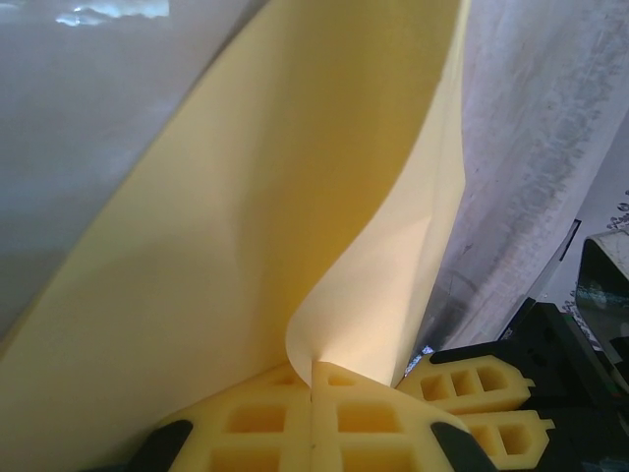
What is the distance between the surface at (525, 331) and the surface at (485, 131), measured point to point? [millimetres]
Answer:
93
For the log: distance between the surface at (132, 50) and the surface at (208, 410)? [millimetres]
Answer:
56
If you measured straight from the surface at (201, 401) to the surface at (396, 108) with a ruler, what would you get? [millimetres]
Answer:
67
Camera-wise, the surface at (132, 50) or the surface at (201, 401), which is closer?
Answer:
surface at (132, 50)
